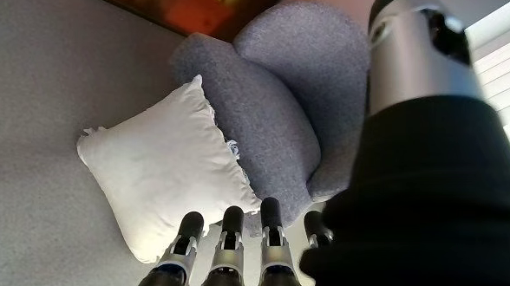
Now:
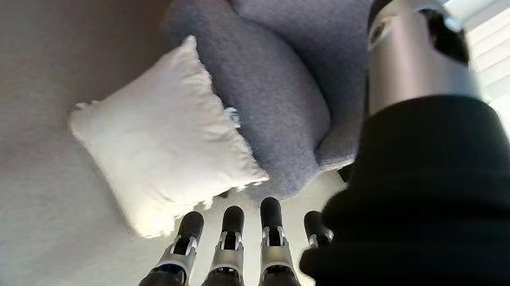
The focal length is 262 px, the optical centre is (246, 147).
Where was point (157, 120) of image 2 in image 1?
[164, 149]
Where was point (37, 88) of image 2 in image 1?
[48, 114]
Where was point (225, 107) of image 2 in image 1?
[226, 139]
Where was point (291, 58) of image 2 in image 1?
[286, 95]
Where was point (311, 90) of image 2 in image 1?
[303, 125]
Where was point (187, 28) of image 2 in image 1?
[195, 67]
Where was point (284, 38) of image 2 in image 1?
[279, 77]
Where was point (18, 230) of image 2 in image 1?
[20, 252]
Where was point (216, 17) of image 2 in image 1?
[221, 59]
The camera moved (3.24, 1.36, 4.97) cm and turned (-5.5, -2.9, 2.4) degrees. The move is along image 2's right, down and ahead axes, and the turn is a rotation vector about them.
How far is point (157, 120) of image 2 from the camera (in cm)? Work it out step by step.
In image 1: (164, 149)
Lens distortion: small
Corrected for the turn = (164, 149) rotated by (5.5, 2.9, -2.4) degrees = (178, 127)
Disparity in x = 178 - 157 = 21 px
Pixels from centre = 178 - 246 = -68 px
Depth = (focal length · move right - pixels from centre · move ahead) / disparity = (262 · 3.24 - (-68) · 4.97) / 21 = (848.88 - (-337.96)) / 21 = 1186.84 / 21 = 56.5 cm
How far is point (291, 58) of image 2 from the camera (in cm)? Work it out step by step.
In image 1: (286, 95)
Lens distortion: small
Corrected for the turn = (286, 95) rotated by (5.5, 2.9, -2.4) degrees = (298, 66)
Disparity in y = 66 - 58 = 8 px, too small to triangulate
Depth by eye ≈ 95.3 cm
